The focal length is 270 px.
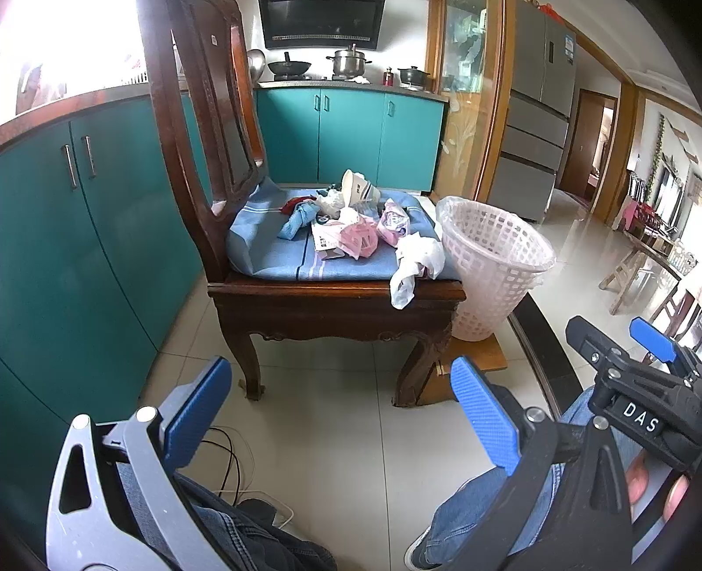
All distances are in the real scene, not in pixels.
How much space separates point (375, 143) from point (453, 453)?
176.3 centimetres

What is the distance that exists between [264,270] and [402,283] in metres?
0.21

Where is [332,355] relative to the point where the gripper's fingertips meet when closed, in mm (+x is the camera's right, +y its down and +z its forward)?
(-23, 184, 661)

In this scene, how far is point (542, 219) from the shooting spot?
1798 millimetres

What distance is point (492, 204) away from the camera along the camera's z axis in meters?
1.75

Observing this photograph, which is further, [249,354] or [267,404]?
[267,404]

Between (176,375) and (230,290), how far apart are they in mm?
499

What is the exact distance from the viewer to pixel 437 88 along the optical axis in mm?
1594

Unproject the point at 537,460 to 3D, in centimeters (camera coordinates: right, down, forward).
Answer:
(5.2, 4.7, 4.5)

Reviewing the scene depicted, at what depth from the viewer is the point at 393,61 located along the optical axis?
1.61 m

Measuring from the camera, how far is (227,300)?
1.358 ft

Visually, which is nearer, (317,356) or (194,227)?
(194,227)

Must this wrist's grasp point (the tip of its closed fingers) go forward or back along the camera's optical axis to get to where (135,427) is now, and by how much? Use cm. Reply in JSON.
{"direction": "back", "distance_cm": 7.5}

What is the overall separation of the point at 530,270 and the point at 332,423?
22.44 inches

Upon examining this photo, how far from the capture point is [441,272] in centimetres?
42.7

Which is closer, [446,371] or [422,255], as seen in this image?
[422,255]

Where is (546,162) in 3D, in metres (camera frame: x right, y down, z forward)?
(1.579, -0.925, 1.465)

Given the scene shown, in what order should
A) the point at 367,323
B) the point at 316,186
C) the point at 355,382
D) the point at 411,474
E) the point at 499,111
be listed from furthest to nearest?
the point at 316,186 → the point at 499,111 → the point at 355,382 → the point at 411,474 → the point at 367,323

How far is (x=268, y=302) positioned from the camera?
0.41 meters

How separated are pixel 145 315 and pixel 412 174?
181.7 cm

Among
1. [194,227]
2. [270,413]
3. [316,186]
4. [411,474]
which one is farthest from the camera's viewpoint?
[316,186]

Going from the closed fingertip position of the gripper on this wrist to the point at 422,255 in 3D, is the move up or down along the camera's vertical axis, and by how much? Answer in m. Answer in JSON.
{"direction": "up", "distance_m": 0.074}

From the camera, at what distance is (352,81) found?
4.651 ft

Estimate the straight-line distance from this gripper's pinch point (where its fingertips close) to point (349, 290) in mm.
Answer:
274

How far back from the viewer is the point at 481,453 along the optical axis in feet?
1.77

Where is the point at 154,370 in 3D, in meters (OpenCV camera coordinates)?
(-0.584, 0.275, 0.666)

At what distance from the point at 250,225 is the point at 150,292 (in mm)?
408
